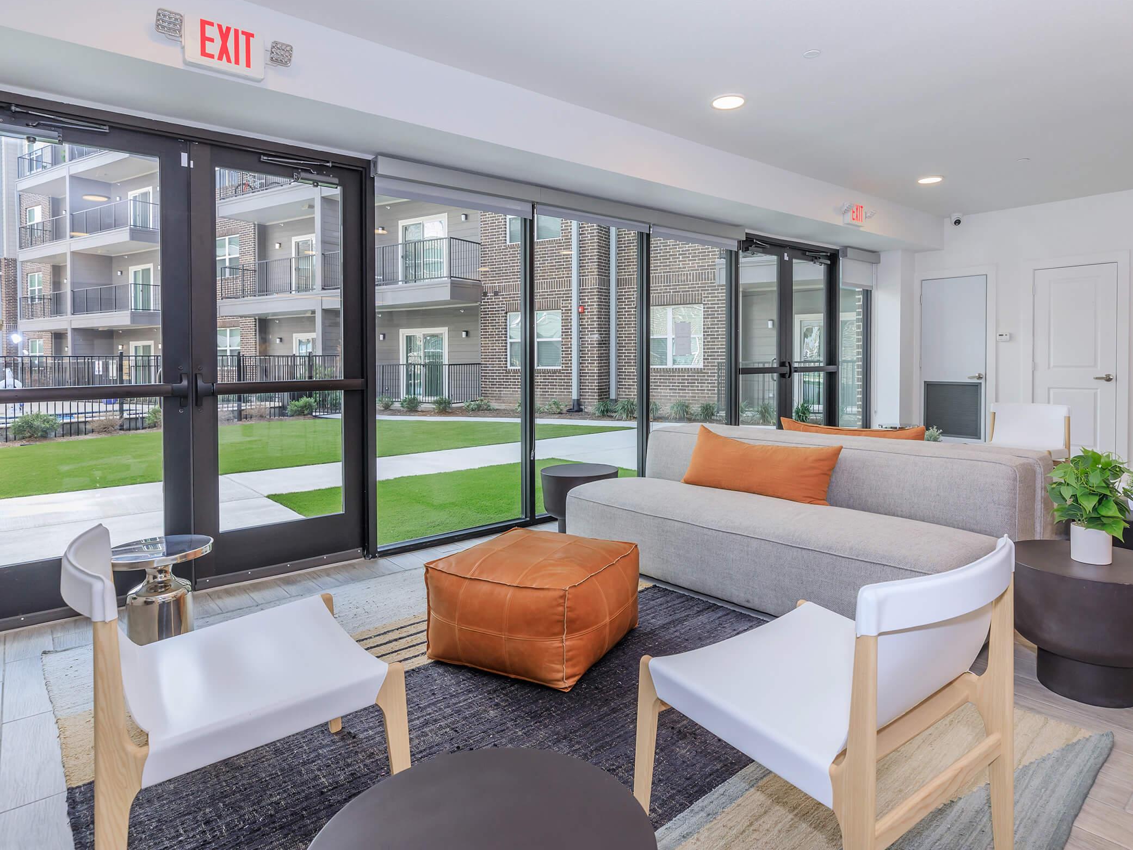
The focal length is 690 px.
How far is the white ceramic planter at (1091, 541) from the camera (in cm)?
226.0
